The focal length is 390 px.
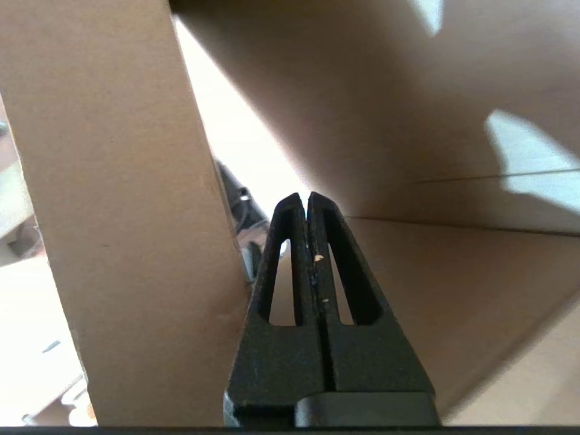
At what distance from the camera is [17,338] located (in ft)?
4.621

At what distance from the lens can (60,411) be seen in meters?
1.378

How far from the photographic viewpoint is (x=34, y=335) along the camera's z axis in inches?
55.80

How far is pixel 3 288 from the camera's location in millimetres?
1405

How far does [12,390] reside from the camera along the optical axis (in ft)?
4.598

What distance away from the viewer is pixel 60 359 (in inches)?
56.23
